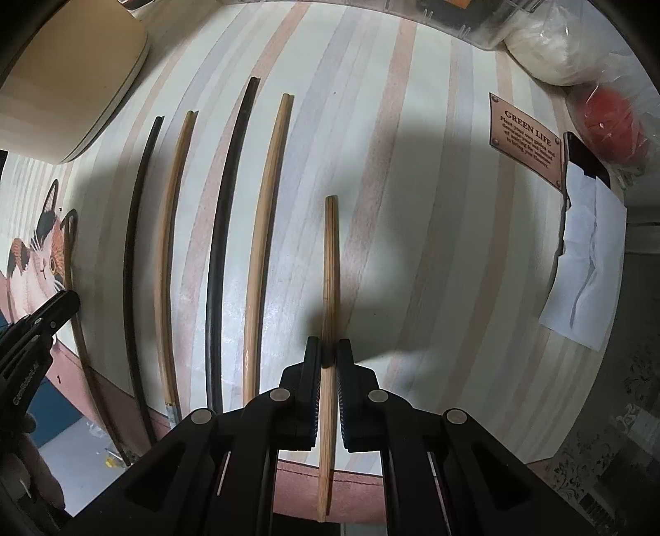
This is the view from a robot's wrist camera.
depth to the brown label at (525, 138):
0.12 m
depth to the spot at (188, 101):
0.12 m
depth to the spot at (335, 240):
0.13 m
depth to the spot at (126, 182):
0.12 m
